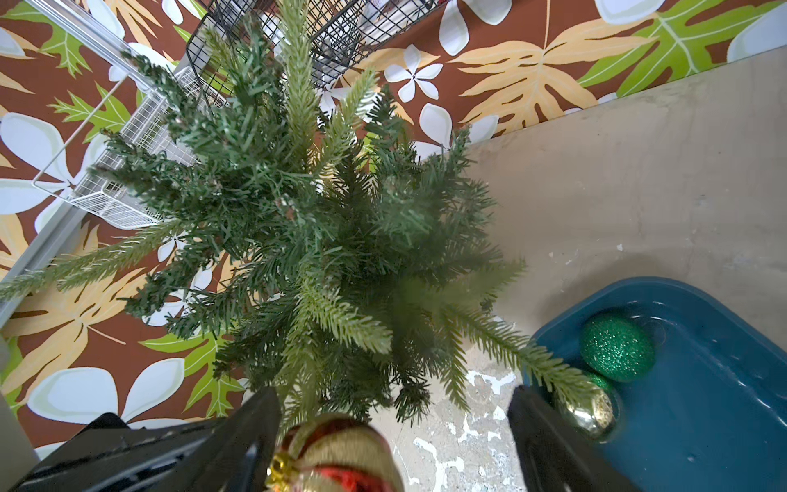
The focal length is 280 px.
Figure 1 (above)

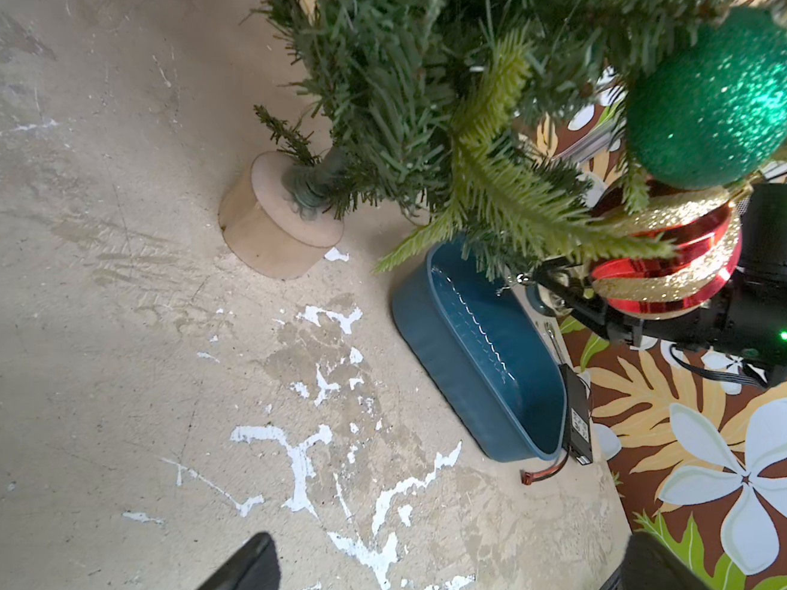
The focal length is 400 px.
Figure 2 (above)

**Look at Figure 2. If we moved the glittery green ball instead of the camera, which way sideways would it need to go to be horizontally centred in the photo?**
left

